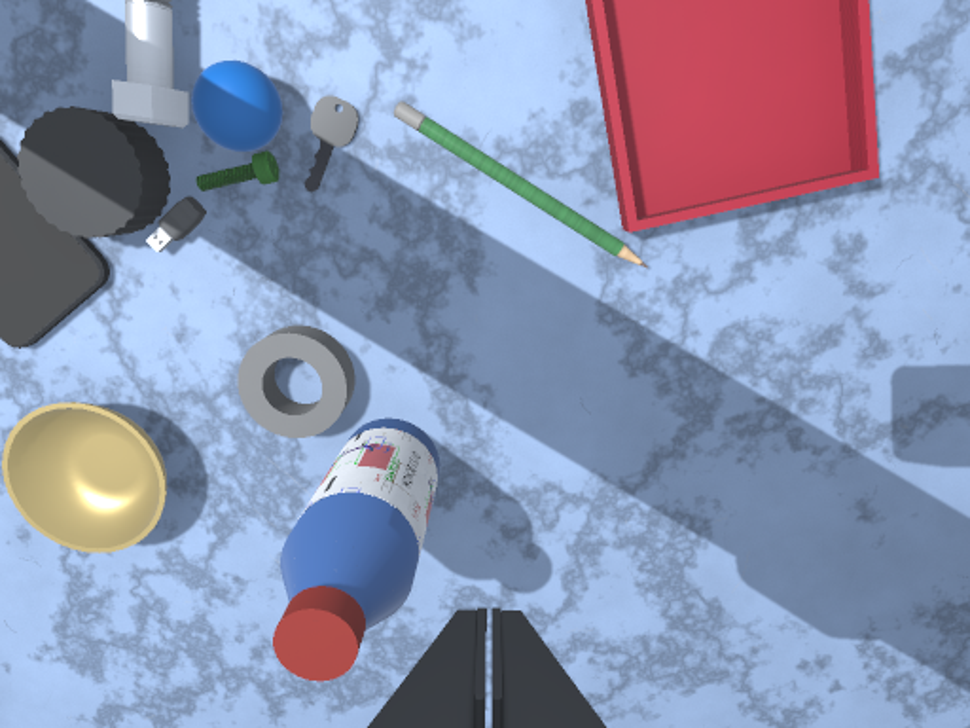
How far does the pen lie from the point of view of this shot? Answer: 318 millimetres
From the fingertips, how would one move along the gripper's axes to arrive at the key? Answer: 80 millimetres to the left, then 100 millimetres up, then 245 millimetres forward
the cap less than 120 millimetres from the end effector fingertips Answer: nope
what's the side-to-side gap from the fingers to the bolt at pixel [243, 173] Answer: 123 millimetres to the left
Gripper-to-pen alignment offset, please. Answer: 11 millimetres to the right, then 77 millimetres up
